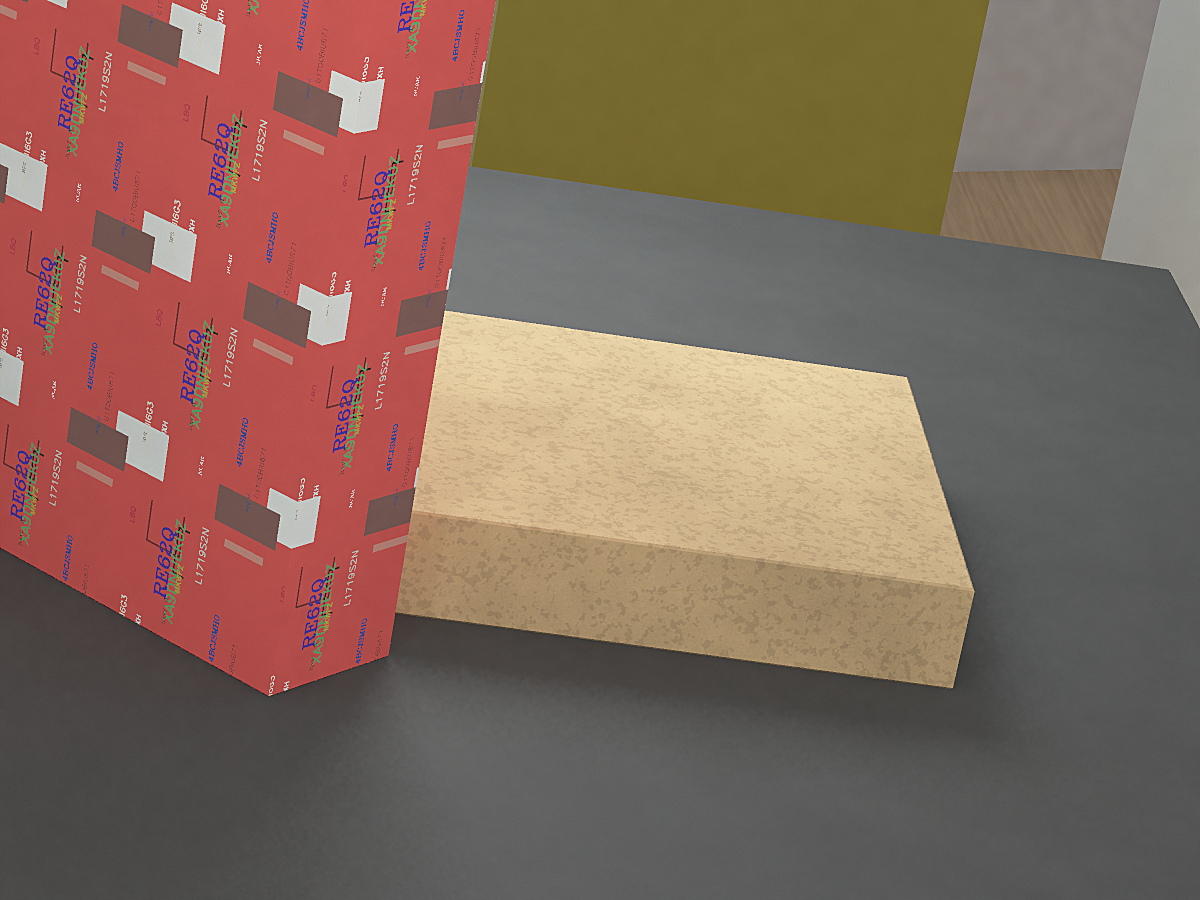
Input: i need the depth for the box at pixel column 683, row 504
Roughly is fine.
Output: 129 centimeters.
Input: What's the range from the camera to the surface at column 153, row 332? Roughly is fine.
Output: 119 centimeters.
Input: Is the surface at column 471, row 177 farther from the camera than the surface at column 1086, row 82? Write 1 for yes and 0 for no.
Output: 0
Input: How far are the surface at column 22, row 221 and the box at pixel column 683, row 504 from each other? Roughly is fine.
Output: 24 centimeters.
Input: Using depth, how far is the surface at column 403, row 699 from the surface at column 157, row 527? Roughly is fine.
Output: 9 centimeters.
Input: I want to know how far the surface at column 471, row 177 is from the surface at column 1086, row 82. Roughly is fine.
Output: 315 centimeters.
